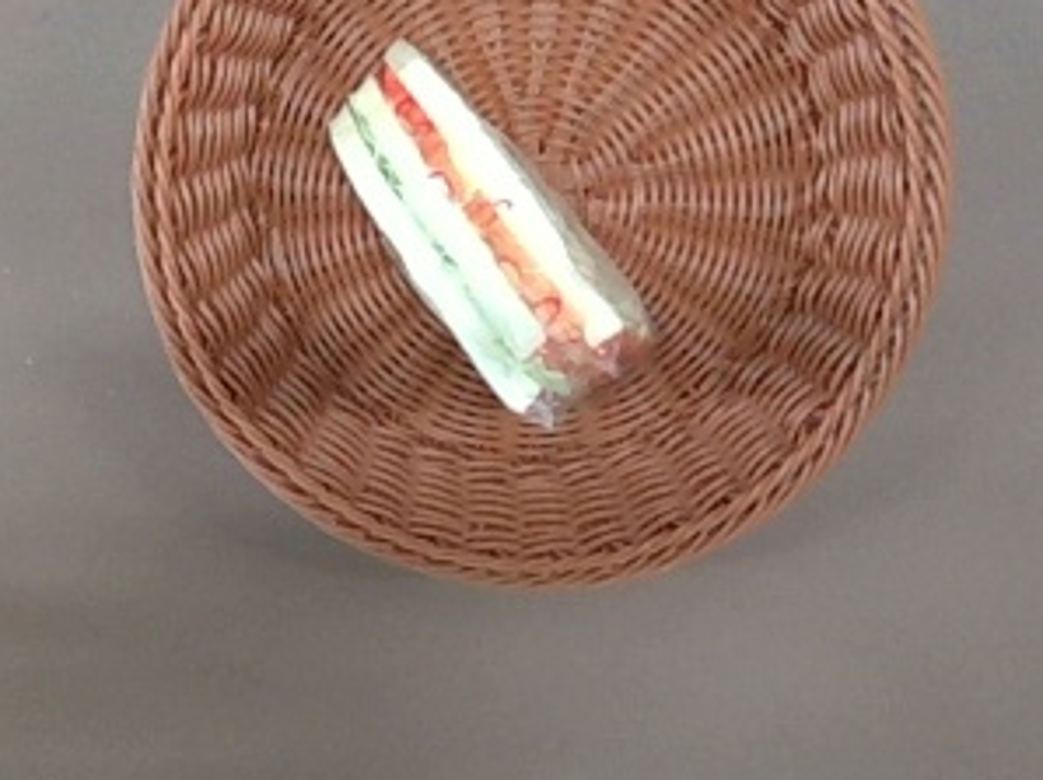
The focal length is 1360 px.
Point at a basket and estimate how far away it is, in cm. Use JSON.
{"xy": [257, 383], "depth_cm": 52.6}
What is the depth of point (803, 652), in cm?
59.2
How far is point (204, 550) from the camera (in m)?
0.589
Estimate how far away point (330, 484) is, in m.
0.526
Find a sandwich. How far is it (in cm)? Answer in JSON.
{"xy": [488, 232], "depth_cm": 44.8}
